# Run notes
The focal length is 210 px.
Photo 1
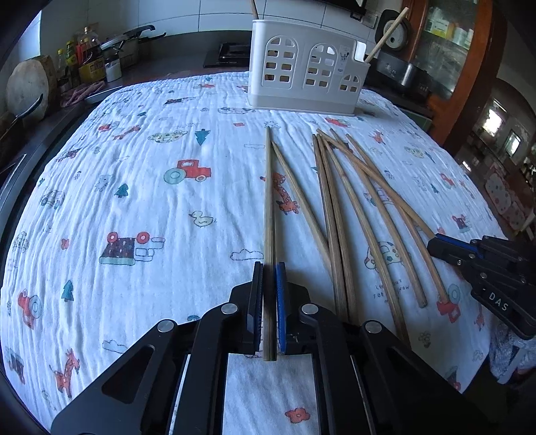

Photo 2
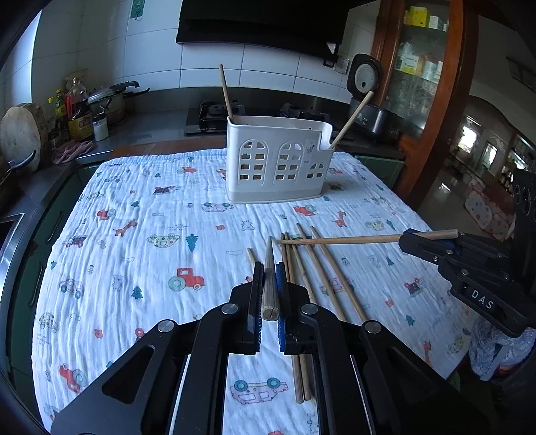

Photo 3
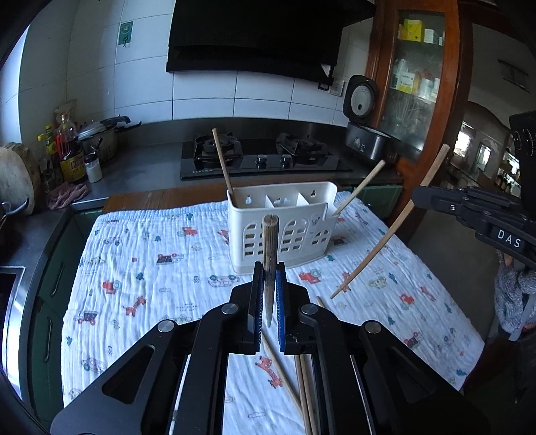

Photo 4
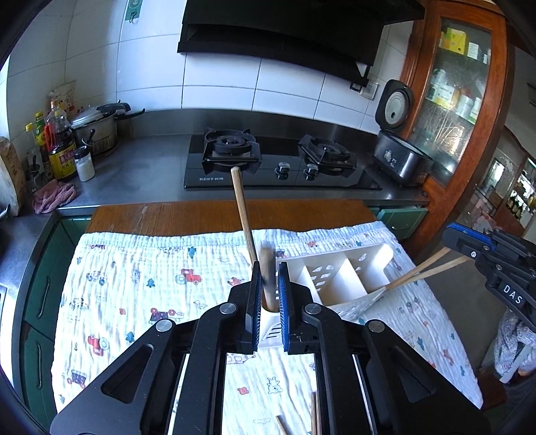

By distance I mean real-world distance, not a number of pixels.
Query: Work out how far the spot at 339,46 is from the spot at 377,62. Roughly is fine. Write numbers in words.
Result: thirty-two centimetres
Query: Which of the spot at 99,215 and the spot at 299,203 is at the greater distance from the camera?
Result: the spot at 299,203
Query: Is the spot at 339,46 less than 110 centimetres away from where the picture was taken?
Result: yes
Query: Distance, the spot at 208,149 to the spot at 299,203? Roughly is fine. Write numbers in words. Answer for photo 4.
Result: thirty-six centimetres
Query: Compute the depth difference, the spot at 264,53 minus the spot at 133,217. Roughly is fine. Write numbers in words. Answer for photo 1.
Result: seven centimetres
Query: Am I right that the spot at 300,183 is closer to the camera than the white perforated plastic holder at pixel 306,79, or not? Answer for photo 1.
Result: yes
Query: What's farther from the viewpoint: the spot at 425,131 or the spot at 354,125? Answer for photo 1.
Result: the spot at 425,131
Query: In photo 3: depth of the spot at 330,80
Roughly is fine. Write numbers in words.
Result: ninety-seven centimetres
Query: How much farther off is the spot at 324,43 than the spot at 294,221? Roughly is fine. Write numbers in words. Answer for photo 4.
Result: fourteen centimetres
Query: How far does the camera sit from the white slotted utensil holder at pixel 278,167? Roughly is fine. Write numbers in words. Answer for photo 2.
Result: thirty-four centimetres
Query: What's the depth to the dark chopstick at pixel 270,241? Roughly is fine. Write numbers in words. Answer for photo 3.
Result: ten centimetres
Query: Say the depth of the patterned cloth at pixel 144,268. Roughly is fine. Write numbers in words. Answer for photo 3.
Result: thirty-three centimetres
